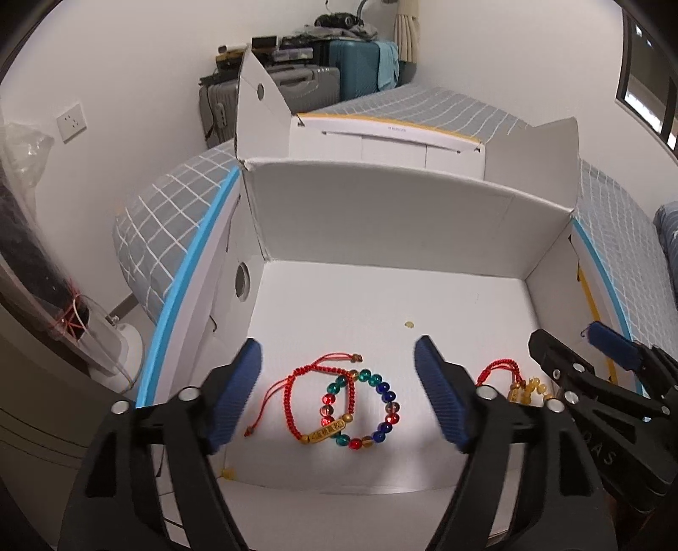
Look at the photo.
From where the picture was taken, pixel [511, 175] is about 30.4 cm away.
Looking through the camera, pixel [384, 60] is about 79.0 cm away.
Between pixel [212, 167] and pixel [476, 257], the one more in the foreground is pixel [476, 257].
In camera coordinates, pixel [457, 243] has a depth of 24.0 cm.
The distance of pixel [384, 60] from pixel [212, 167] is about 91.3 cm.
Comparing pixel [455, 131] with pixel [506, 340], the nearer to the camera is pixel [506, 340].
